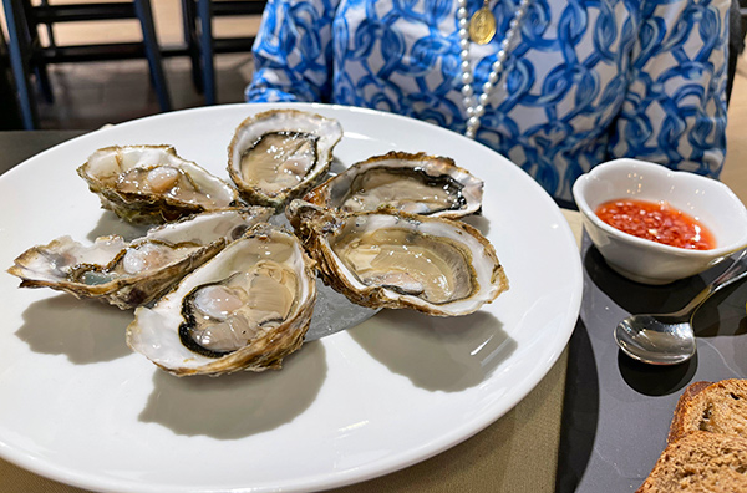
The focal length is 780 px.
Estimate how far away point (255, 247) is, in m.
0.307
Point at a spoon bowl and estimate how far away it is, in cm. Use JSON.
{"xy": [656, 339], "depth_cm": 31.2}
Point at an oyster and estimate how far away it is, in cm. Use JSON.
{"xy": [132, 259], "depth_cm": 30.4}
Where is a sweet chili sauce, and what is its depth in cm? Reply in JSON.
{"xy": [656, 223], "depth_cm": 35.3}
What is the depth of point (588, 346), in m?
0.316
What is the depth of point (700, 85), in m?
0.428
